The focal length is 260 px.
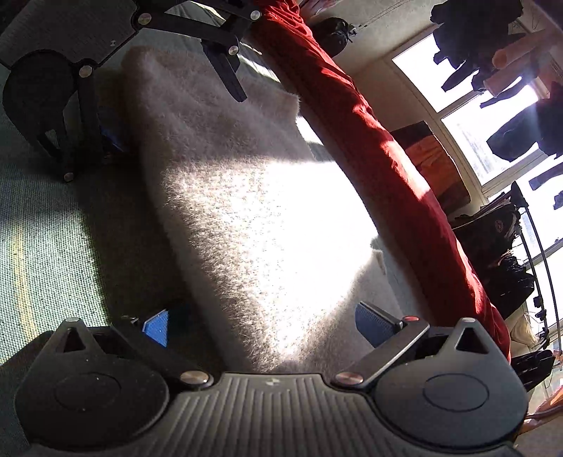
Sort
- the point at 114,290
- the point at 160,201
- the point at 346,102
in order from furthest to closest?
the point at 346,102 > the point at 160,201 > the point at 114,290

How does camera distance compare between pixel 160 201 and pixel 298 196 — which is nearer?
pixel 160 201

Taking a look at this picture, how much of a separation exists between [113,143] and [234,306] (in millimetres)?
118

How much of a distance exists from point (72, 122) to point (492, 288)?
7.641ft

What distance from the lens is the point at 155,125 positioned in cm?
15.5

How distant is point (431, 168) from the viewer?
1389 millimetres

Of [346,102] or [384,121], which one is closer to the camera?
[346,102]

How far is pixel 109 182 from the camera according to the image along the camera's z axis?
0.433 feet

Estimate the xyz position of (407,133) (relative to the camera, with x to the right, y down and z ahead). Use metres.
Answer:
(0.911, -0.728, 1.486)

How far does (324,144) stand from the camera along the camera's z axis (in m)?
0.565

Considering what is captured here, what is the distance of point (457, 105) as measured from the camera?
1.653 metres

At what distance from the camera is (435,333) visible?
0.243 feet

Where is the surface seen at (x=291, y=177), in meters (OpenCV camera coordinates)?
(0.019, -0.061, 0.249)

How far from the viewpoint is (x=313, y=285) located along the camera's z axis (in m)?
0.181

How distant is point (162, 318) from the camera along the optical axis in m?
0.099

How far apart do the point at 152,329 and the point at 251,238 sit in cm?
8.7

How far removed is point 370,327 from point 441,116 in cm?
248.0

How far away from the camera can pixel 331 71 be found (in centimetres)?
72.6

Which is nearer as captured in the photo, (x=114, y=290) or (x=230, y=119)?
(x=114, y=290)

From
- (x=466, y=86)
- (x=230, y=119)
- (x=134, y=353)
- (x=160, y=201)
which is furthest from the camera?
(x=466, y=86)

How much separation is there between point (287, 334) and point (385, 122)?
2.399 meters

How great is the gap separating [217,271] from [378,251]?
285mm

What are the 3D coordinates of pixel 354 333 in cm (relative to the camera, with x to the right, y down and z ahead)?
(6.3, 7.1, 18.6)
